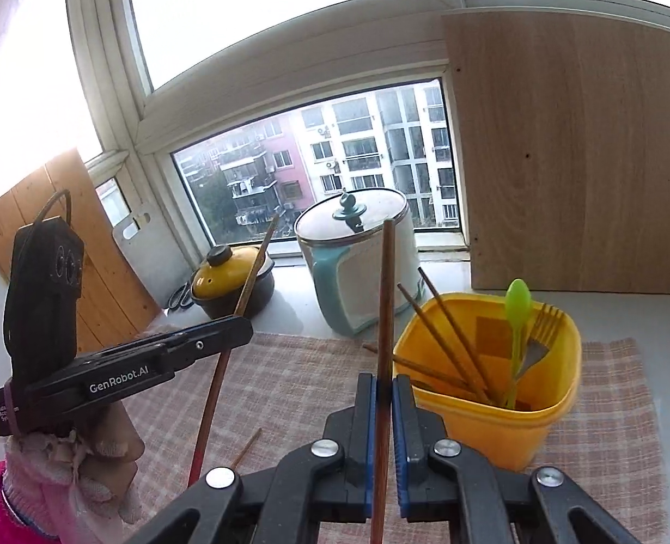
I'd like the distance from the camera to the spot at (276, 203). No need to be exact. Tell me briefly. I'd estimate 29 inches.
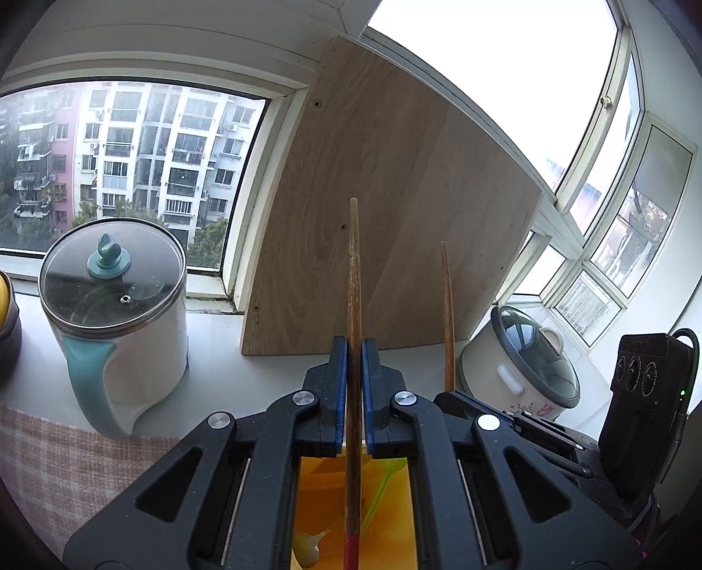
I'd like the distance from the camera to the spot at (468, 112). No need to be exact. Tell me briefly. I'd estimate 15 inches.
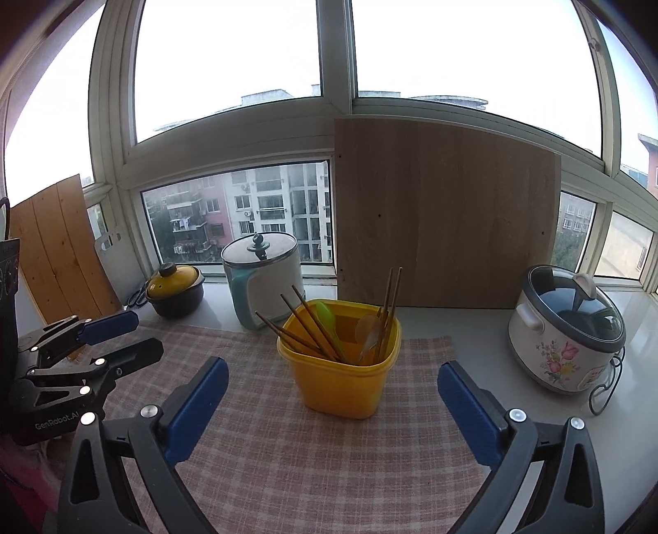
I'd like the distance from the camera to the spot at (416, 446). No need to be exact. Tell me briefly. I'd estimate 11 inches.
